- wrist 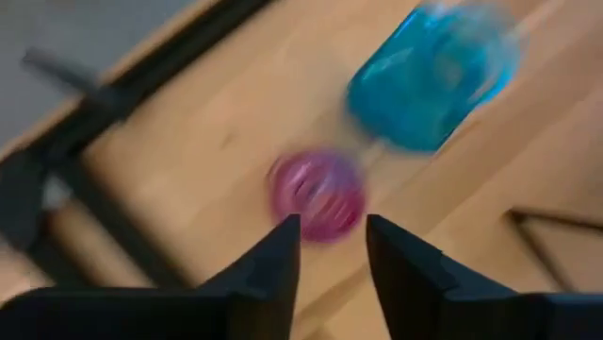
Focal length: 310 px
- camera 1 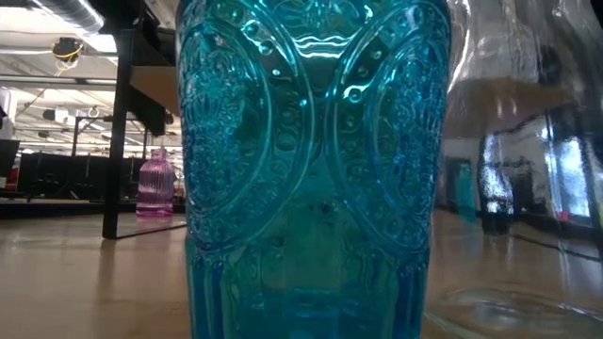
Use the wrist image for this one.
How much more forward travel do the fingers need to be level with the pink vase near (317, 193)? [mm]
138

